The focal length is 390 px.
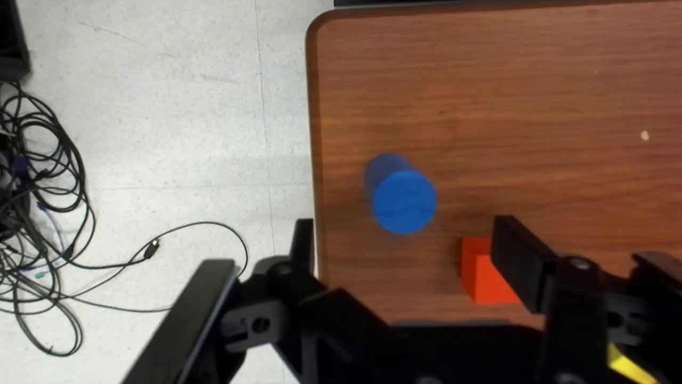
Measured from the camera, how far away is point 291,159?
979mm

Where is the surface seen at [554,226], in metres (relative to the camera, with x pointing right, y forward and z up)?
(0.132, 0.241, -0.022)

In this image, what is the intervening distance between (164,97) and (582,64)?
929 millimetres

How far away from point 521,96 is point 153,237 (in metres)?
1.016

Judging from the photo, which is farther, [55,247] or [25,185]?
[55,247]

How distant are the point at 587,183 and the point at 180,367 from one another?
0.241 metres

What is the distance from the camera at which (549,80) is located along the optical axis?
22.1 centimetres

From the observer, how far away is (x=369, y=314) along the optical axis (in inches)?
3.58

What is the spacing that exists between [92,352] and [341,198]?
1.207 meters

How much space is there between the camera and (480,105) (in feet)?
0.738

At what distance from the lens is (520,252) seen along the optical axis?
0.465 ft

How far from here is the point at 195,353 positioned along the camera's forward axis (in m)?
0.084

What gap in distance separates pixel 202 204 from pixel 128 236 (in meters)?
0.220

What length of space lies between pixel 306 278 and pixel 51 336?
132.7 cm

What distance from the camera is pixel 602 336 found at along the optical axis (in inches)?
3.31

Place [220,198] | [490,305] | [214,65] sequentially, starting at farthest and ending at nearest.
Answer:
1. [220,198]
2. [214,65]
3. [490,305]

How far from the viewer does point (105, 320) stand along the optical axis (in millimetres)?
1087

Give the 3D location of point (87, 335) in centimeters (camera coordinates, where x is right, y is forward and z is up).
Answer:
(-71.0, 109.9, -40.5)

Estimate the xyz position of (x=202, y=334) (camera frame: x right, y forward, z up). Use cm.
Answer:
(-3.2, 9.0, -3.3)

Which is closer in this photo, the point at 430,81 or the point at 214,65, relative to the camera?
the point at 430,81

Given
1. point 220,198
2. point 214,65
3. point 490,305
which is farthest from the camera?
point 220,198

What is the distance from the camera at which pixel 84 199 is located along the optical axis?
1001 mm

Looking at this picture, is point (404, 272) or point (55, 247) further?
point (55, 247)
